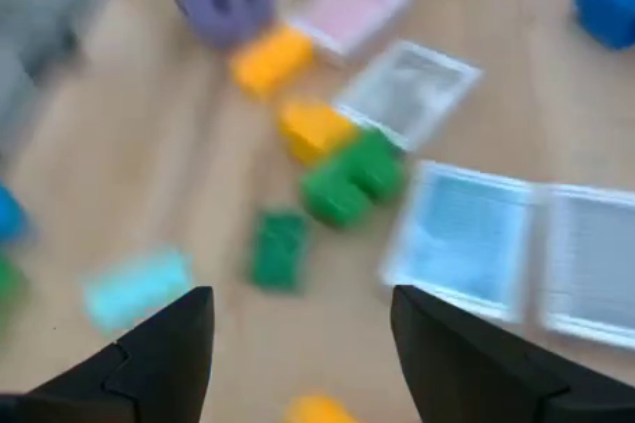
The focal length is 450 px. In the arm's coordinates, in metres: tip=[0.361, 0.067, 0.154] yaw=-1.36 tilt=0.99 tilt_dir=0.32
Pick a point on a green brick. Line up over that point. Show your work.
Green brick: pixel (279, 232)
Where the gripper would land: (324, 420)
Error right in the image ≈ -0.018 m
Error up in the image ≈ 0.108 m
Image right, in the arm's axes = (cos(yaw), sin(yaw)) = (cos(-1.36), sin(-1.36)) = (0.209, -0.978)
Image up, in the arm's axes = (-sin(yaw), cos(yaw)) = (0.978, 0.209)
Move = error right * image right + error up * image up = -0.018 * (0.209, -0.978) + 0.108 * (0.978, 0.209) = (0.102, 0.040) m
Goal = tip + move = (0.361, 0.067) + (0.102, 0.040) = (0.463, 0.107) m
Length of the move = sqrt(0.102^2 + 0.040^2) = 0.110 m
Lined up before the move (within 0.02 m)? 0.110 >= 0.02, so no
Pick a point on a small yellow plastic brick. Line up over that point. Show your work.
Small yellow plastic brick: pixel (274, 57)
Where the gripper would land: (324, 420)
Error right in the image ≈ -0.017 m
Error up in the image ≈ 0.270 m
Image right, in the arm's axes = (cos(yaw), sin(yaw)) = (cos(-1.36), sin(-1.36)) = (0.209, -0.978)
Image up, in the arm's axes = (-sin(yaw), cos(yaw)) = (0.978, 0.209)
Move = error right * image right + error up * image up = -0.017 * (0.209, -0.978) + 0.270 * (0.978, 0.209) = (0.261, 0.073) m
Goal = tip + move = (0.361, 0.067) + (0.261, 0.073) = (0.622, 0.140) m
Length of the move = sqrt(0.261^2 + 0.073^2) = 0.271 m
Lined up before the move (within 0.02 m)? 0.271 >= 0.02, so no
